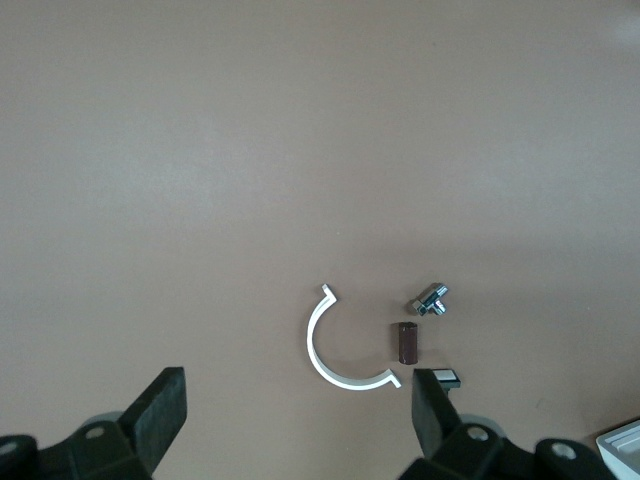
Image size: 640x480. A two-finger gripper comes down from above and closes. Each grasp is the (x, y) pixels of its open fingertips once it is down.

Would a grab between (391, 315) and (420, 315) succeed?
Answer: No

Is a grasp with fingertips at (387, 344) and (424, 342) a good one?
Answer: Yes

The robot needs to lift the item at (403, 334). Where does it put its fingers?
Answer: [[391, 341], [420, 340]]

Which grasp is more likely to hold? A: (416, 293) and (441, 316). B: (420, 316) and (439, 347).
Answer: A

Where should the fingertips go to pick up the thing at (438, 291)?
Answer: [[422, 288], [443, 315]]

